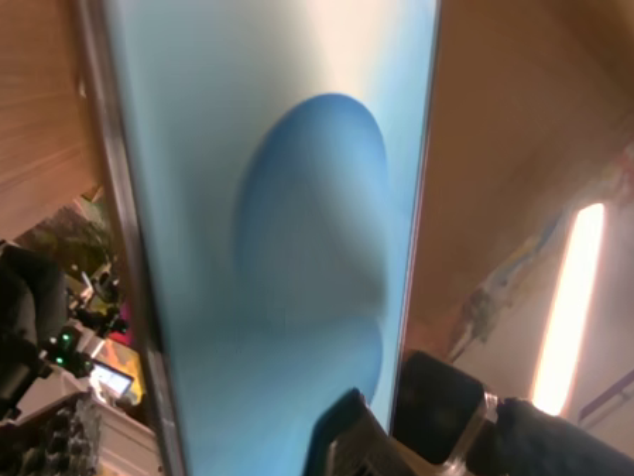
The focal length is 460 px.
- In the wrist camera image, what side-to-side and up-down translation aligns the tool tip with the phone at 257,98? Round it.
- 0.01 meters left, then 0.06 meters up.
